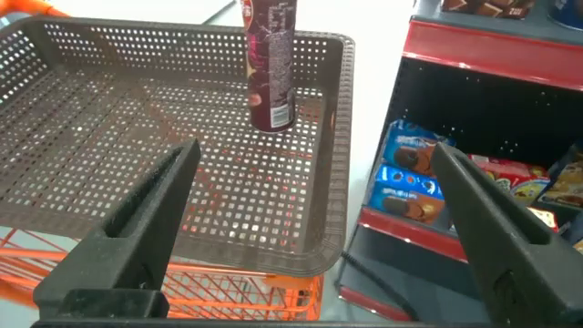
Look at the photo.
[request] Which of the spot at pixel [295, 148] and the spot at pixel [461, 162] is at the front, depth-wise?
[reply] the spot at pixel [461, 162]
[request] In terms of distance to the camera, which is greater: the spot at pixel [416, 210] or the spot at pixel [121, 48]?
[reply] the spot at pixel [416, 210]
[request] What depth would a depth sensor at the camera report for the spot at pixel [147, 41], in inches?
[reply] 18.2 in
[request] What depth would a depth sensor at the camera report for the spot at pixel [70, 30], in inches?
[reply] 18.3 in
[request] Less than 10 in between the lens and the spot at pixel [484, 123]? (yes/no)
[reply] no
